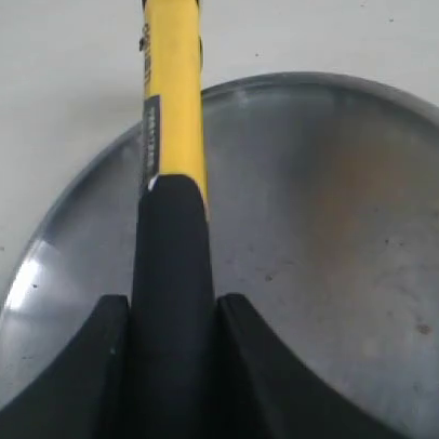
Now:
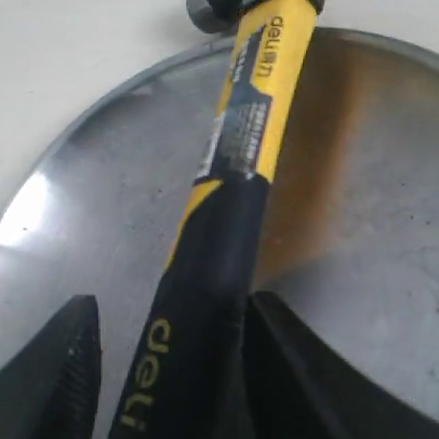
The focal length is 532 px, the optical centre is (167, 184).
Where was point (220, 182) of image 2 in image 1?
moved
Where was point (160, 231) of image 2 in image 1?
hidden
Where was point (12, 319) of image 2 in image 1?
[29, 374]
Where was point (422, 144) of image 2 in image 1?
[387, 172]
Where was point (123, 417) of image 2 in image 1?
moved
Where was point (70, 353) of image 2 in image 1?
on the gripper
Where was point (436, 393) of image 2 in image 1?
[422, 407]
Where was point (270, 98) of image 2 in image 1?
moved
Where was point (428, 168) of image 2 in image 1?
[395, 194]
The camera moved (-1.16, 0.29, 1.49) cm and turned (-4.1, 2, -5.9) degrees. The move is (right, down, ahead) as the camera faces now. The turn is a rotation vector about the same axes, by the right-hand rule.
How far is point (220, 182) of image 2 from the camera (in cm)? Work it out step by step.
Same point in image 1: it moved, so can't triangulate
Depth: about 13.2 cm
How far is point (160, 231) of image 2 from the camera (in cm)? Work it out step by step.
Same point in image 1: hidden, so can't triangulate
Depth: about 22.1 cm
